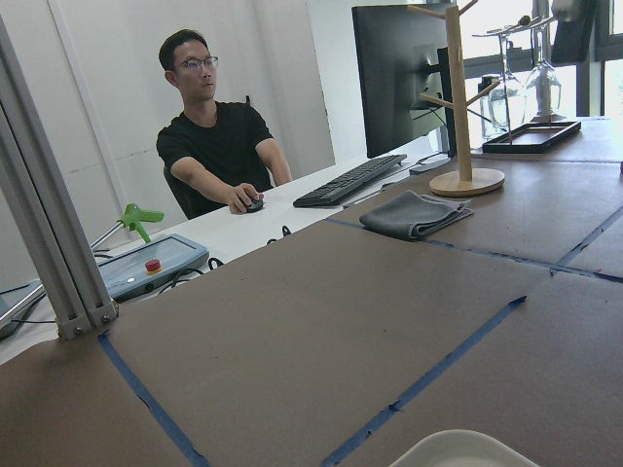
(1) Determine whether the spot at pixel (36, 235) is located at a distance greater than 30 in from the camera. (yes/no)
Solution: No.
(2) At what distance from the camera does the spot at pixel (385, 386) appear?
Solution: 14.4 in.
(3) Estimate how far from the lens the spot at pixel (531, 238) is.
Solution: 22.2 in.
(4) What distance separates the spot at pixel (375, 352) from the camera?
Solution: 16.2 in.
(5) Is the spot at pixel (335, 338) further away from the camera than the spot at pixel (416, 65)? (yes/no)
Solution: No.
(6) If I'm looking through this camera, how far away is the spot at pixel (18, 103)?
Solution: 18.8 in.
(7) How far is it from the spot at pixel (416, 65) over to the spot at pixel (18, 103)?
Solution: 34.7 in.
